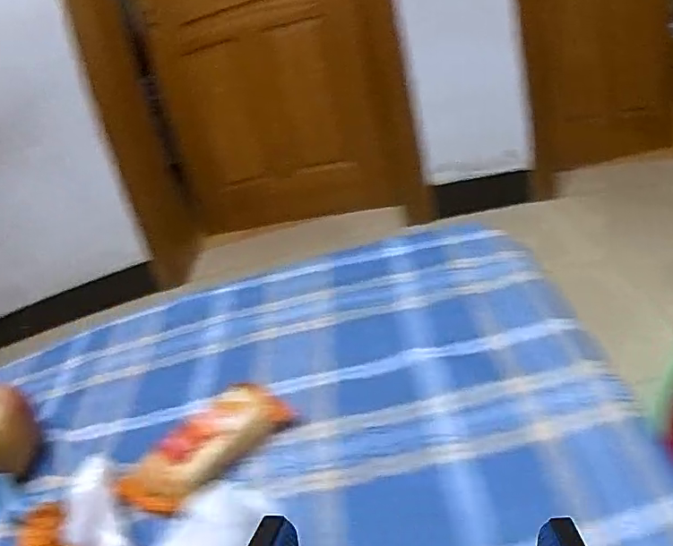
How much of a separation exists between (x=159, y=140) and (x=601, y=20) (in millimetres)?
1731

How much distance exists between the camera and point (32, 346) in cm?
182.0

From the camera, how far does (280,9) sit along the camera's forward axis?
174.5 cm

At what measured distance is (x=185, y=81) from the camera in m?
1.92

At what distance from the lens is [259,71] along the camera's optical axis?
6.133ft

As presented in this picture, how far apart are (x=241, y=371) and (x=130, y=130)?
1.60m

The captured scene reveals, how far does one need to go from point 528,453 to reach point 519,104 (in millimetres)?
1634

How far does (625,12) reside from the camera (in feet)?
5.92

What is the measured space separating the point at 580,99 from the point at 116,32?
1.68 metres

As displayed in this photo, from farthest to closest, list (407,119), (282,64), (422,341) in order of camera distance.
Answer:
(282,64)
(407,119)
(422,341)

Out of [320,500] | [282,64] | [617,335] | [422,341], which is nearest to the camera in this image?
[320,500]

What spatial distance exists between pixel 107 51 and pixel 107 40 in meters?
0.04

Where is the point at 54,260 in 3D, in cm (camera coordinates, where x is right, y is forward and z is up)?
(-101.7, 181.9, 8.8)

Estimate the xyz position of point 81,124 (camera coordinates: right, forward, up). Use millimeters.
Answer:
(-826, 1618, 507)

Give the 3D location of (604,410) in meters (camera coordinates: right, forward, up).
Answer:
(0.136, 0.252, -0.067)

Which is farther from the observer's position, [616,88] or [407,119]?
[616,88]

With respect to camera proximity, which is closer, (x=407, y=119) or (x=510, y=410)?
(x=510, y=410)

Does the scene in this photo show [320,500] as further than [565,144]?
No

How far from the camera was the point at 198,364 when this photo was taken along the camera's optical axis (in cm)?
38.7

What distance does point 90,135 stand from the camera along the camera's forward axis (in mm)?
1636

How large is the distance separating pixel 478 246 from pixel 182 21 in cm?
178.0

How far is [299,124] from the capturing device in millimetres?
1942

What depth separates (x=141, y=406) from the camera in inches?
14.20
